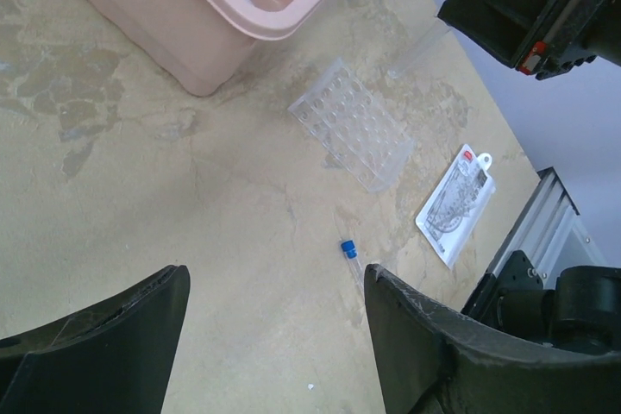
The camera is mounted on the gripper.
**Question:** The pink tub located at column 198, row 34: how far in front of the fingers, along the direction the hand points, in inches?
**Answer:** roughly 7 in

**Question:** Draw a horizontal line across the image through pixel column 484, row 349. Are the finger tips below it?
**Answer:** no

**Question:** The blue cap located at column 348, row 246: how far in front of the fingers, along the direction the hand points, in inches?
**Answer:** roughly 6 in

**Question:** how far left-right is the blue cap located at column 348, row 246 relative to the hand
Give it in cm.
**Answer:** 6 cm to the right

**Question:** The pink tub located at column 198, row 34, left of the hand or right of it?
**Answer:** left

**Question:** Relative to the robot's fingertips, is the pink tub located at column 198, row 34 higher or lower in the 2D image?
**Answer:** higher

